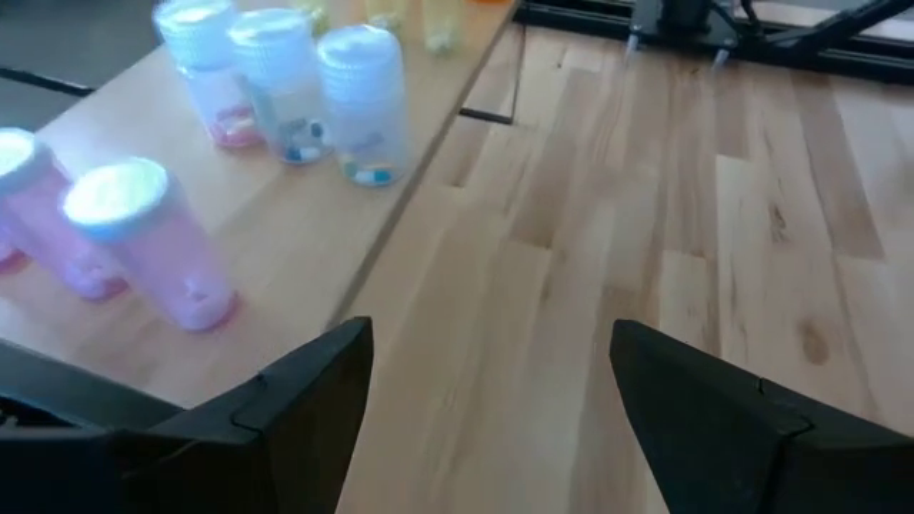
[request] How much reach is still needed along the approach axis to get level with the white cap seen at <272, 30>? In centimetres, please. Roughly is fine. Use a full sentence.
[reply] To be level with the white cap seen at <272, 30>, the gripper must still advance 11 centimetres.
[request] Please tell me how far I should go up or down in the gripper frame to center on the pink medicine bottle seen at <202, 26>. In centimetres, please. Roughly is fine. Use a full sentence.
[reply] The up/down move of the end effector in its own frame that lines it up with the pink medicine bottle seen at <202, 26> is 8 centimetres up.
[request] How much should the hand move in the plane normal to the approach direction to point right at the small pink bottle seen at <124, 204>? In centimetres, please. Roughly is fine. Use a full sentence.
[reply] To center the small pink bottle seen at <124, 204> on the tool axis, the gripper moves 10 centimetres left and 3 centimetres up.
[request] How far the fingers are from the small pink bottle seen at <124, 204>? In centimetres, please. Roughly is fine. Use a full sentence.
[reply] Measured at the fingertips, my distance to the small pink bottle seen at <124, 204> is 11 centimetres.
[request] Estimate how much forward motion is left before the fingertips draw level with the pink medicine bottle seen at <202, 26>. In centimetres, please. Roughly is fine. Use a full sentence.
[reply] Only counting the approach direction, the pink medicine bottle seen at <202, 26> is forward of the fingertip plane by 13 centimetres.
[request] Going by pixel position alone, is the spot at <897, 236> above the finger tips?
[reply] Yes.
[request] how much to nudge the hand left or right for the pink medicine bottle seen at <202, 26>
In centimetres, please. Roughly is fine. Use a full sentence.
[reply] With respect to the gripper tips, the lateral displacement of the pink medicine bottle seen at <202, 26> is 13 centimetres left.
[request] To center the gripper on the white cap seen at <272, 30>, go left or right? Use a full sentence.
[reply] In this image, the white cap seen at <272, 30> sits on the gripper's left.
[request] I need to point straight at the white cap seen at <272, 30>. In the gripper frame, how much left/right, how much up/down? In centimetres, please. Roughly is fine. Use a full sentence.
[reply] The alignment correction needed for the white cap seen at <272, 30> in gripper coordinates is 9 centimetres left and 8 centimetres up.
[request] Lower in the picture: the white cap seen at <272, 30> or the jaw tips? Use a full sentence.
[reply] In the picture, the jaw tips appear lower than the white cap seen at <272, 30>.
